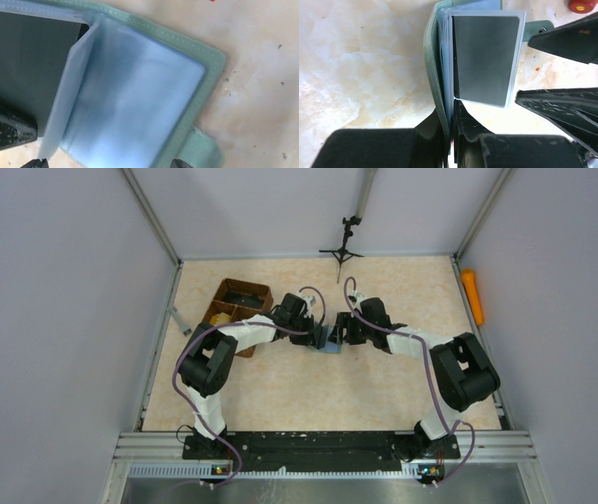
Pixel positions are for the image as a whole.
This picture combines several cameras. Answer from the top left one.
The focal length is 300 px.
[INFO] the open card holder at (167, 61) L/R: right
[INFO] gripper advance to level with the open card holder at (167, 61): 5.8 centimetres
